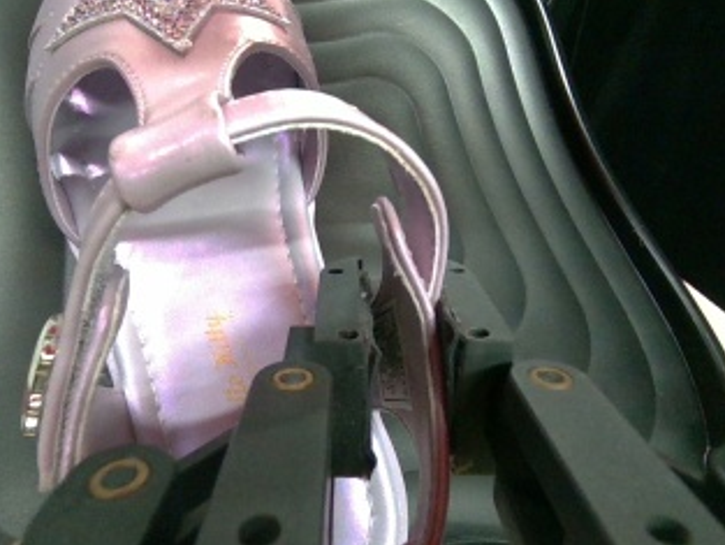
Prompt: Does the spot at pixel x=482, y=100 fall at a range of less than 20 inches from the camera? Write 1 for yes and 0 for no.
Response: 1

Prompt: Tell me the distance from the viewpoint to the spot at pixel x=550, y=355.
Response: Around 6.8 inches.

Prompt: From this vantage point, how far off is the spot at pixel x=482, y=219?
Response: Looks like 7.3 inches.

Prompt: Tell me how far into the scene the spot at pixel x=17, y=54 sits, measured from the camera.
Response: 5.6 inches.

Prompt: What's the distance to the spot at pixel x=663, y=295 from the camera position?
Response: Roughly 7.5 inches from the viewpoint.

Prompt: Work out how far the spot at pixel x=698, y=22 is from the camera's viewpoint.
Response: I'd estimate 45.5 inches.

Prompt: Depth to the spot at pixel x=621, y=383, please.
Response: Roughly 7.0 inches.

Prompt: how far between the spot at pixel x=482, y=100 and the spot at pixel x=17, y=54
Response: Just about 6.4 inches.

